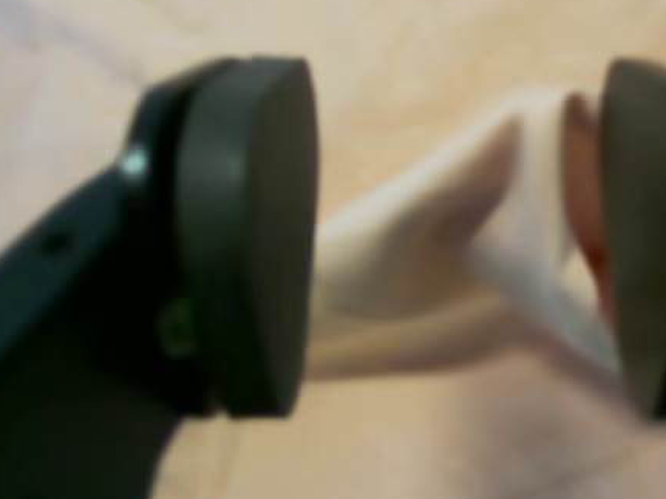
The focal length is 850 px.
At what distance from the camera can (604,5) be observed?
200 mm

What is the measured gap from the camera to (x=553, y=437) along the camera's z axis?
0.201m

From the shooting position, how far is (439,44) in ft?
0.717

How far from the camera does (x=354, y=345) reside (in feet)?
0.732

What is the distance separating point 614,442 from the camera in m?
0.195

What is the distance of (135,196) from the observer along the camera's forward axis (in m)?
0.086

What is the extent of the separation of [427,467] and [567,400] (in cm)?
3.9

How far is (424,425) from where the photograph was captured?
0.216 m

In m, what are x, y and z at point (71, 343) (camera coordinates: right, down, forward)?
(-0.022, 0.008, 0.079)

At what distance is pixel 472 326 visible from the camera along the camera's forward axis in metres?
0.210

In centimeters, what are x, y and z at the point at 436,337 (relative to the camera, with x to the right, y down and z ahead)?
(2.7, 2.2, 21.4)

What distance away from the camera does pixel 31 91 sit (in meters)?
0.298

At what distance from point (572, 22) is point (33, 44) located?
0.187 metres

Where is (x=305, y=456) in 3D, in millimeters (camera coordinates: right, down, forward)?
(-6, 54, 232)

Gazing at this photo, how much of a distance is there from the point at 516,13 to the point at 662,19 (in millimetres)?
37
